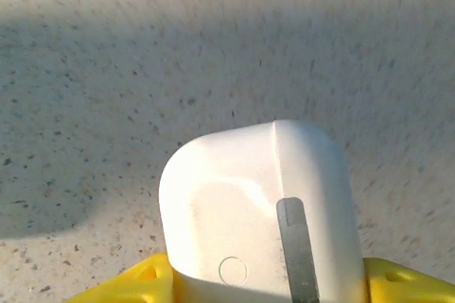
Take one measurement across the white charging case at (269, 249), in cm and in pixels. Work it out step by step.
Real size: about 4.0 cm
Edges: (172, 266), (358, 235)
Size in the image = sqrt((358 - 172)^2 + (266 - 235)^2) = 189 px
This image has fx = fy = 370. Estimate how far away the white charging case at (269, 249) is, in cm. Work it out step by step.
Depth = focal length * real size / size in the image = 370 * 4.0 / 189 = 7.8 cm
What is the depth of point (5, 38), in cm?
23.2
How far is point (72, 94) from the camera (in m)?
0.221
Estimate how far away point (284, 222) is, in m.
0.075
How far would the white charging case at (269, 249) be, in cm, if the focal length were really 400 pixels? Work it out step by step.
Depth = focal length * real size / size in the image = 400 * 4.0 / 189 = 8.5 cm
